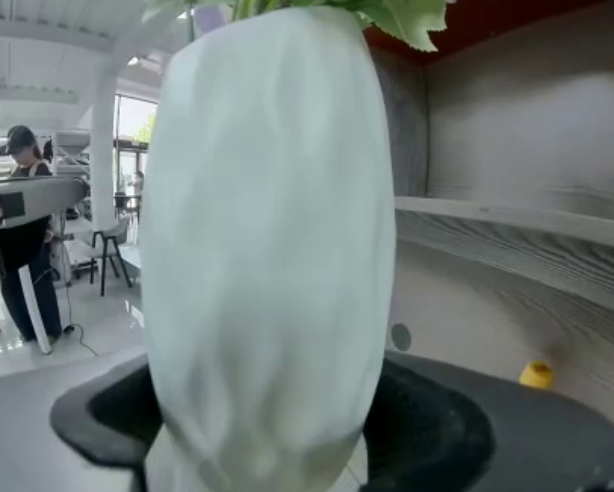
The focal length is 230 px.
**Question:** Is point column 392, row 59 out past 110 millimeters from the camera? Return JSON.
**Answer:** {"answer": true}

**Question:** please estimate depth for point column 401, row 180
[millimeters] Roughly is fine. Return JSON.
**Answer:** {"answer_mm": 297}

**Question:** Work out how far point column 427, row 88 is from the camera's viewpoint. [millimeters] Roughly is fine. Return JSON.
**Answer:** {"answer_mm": 285}

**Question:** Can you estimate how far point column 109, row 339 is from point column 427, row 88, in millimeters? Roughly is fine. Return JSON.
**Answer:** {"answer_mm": 2111}

